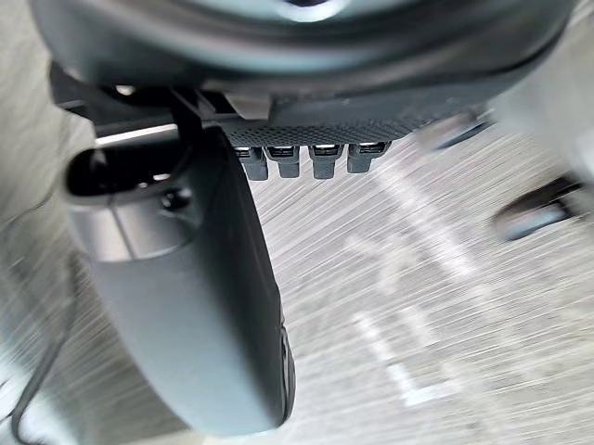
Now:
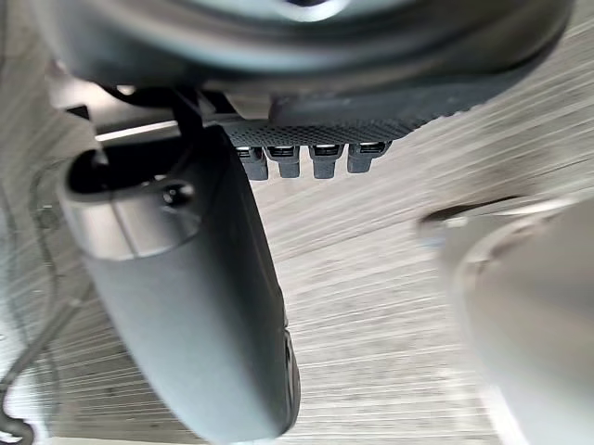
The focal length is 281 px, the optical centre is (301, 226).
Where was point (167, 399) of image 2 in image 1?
on the gripper
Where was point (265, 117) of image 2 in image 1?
on the gripper
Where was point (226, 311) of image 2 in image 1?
on the gripper
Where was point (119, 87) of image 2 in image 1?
on the gripper
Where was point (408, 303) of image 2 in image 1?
[309, 269]
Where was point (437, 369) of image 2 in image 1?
[346, 314]
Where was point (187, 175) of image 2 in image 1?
on the gripper
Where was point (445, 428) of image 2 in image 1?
[367, 359]
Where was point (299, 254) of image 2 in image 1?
hidden
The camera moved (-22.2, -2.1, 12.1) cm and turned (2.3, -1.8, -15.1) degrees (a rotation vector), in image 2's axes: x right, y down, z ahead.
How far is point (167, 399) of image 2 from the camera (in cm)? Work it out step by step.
Same point in image 1: it moves with the camera, so can't triangulate
Estimated depth ≈ 6.3 cm
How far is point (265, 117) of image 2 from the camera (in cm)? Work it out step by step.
Same point in image 1: it moves with the camera, so can't triangulate
Estimated depth ≈ 6.8 cm
